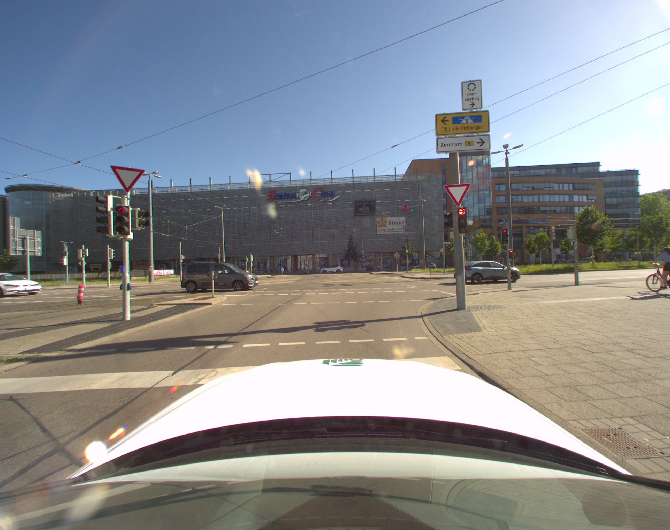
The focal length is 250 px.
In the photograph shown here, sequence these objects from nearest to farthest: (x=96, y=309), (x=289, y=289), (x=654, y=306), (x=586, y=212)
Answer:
(x=654, y=306)
(x=96, y=309)
(x=289, y=289)
(x=586, y=212)

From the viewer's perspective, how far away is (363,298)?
1095 cm

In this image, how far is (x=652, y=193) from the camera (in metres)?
79.1

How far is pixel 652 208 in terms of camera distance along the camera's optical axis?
2968 inches

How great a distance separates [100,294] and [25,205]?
87.1 meters

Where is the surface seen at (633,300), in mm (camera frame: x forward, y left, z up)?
(7815, -9172, -1135)

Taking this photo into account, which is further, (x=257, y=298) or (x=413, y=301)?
(x=257, y=298)

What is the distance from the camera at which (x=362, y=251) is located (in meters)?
62.5

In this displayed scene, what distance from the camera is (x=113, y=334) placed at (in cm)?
567

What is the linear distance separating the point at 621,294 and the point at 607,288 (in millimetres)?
2546

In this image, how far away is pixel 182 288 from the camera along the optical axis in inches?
588

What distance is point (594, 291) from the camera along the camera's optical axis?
33.8 feet

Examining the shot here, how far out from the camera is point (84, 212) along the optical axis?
6643 centimetres

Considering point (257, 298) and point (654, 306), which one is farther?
point (257, 298)

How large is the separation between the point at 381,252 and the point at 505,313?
58.5 meters

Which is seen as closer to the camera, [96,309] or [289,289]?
[96,309]

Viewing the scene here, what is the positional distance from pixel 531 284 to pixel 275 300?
590 inches

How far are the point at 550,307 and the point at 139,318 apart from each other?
1200 cm

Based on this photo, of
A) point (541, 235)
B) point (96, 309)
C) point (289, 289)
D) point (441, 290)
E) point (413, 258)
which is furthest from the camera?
point (413, 258)

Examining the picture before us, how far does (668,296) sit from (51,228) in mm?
106380

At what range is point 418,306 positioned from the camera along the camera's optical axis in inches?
358

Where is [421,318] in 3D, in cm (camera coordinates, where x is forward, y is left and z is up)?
(703, -231, -153)

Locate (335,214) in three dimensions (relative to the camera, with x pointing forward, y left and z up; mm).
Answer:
(62862, 1110, 12025)
